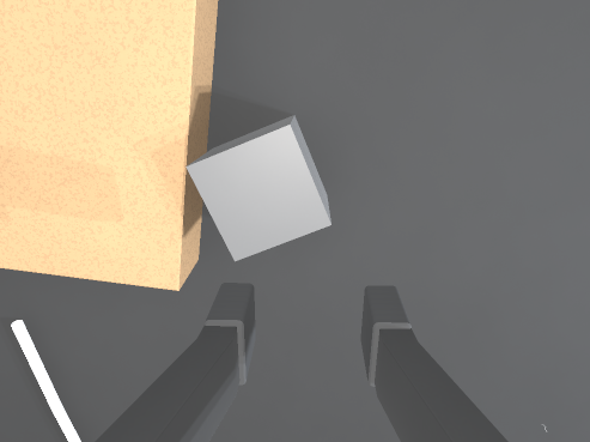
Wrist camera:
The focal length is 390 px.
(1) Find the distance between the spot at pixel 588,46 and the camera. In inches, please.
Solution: 6.6 inches
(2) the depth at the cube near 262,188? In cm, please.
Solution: 15.2 centimeters
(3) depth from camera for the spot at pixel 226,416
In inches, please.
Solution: 9.8 inches
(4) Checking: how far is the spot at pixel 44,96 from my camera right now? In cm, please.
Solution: 15.2 centimeters
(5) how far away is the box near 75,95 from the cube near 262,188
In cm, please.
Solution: 7.9 centimeters
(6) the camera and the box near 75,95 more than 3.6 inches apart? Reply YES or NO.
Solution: YES
